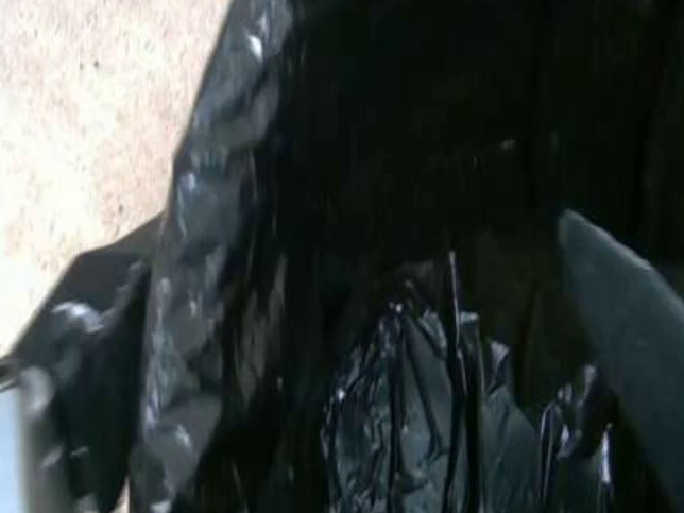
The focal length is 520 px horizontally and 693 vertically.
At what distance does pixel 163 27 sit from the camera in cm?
35.0

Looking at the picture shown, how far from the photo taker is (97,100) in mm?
332

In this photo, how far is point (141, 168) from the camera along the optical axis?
32.5 centimetres

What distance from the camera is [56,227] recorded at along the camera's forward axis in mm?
310

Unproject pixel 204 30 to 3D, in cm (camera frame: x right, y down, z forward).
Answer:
(-9.5, -11.7, 35.3)

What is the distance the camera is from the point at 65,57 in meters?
0.337

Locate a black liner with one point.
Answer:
(446, 118)

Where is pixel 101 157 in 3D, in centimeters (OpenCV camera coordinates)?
(-15.3, -4.7, 32.3)

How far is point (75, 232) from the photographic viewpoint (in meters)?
0.310

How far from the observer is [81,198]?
12.43 inches

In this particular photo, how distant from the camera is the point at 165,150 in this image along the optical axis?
328mm
